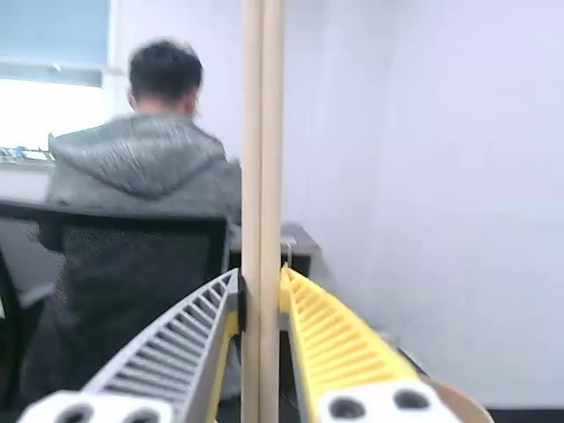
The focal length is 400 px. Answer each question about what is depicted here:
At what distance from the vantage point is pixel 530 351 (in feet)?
2.995

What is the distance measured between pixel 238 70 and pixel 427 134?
43.45 inches

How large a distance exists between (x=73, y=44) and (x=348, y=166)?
1754 millimetres

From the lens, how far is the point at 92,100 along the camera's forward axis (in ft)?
7.578

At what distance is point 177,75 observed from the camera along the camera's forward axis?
2.931 ft

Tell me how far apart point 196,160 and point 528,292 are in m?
0.811

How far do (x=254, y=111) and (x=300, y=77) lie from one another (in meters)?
1.778

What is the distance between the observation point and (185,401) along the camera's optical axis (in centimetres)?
7.6

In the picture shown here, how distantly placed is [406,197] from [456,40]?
0.528m

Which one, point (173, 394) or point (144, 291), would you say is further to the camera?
point (144, 291)

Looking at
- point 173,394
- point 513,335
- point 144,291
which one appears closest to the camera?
point 173,394

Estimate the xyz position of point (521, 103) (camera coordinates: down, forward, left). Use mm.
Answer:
(-253, 987, -611)

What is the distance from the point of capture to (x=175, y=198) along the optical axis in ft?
2.579

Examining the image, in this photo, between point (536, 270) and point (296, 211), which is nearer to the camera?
point (536, 270)

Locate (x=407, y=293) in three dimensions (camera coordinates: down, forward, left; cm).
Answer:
(30.4, 141.7, -47.7)

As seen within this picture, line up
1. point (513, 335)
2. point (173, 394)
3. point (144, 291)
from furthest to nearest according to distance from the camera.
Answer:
1. point (513, 335)
2. point (144, 291)
3. point (173, 394)

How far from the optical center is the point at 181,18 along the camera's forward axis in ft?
6.913

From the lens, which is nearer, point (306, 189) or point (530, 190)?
point (530, 190)

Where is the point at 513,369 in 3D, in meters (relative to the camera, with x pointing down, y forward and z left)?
(0.390, 0.960, -0.577)

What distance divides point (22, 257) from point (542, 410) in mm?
905

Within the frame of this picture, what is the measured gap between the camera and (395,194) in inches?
59.73

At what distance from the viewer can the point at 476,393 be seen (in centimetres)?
106.8

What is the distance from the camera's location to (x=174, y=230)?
0.734 meters
